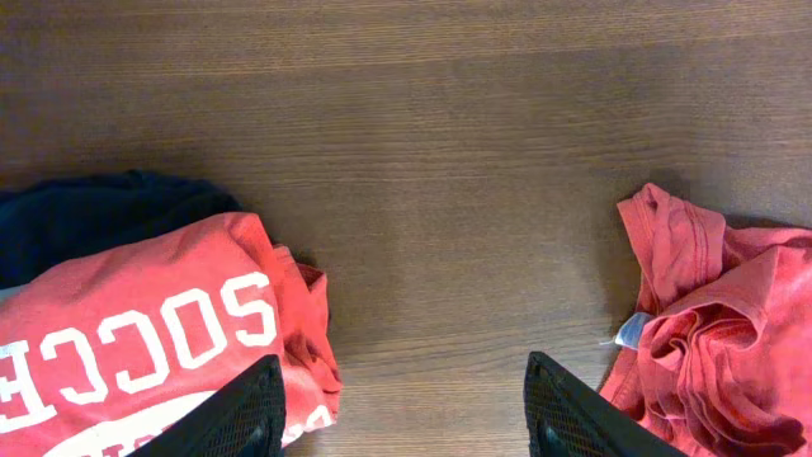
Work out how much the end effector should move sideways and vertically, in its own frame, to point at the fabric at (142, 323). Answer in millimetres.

left 158, down 85

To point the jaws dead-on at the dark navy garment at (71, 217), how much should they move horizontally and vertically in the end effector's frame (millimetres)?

left 272, down 65

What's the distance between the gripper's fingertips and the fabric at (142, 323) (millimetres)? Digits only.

217

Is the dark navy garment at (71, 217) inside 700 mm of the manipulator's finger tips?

Yes

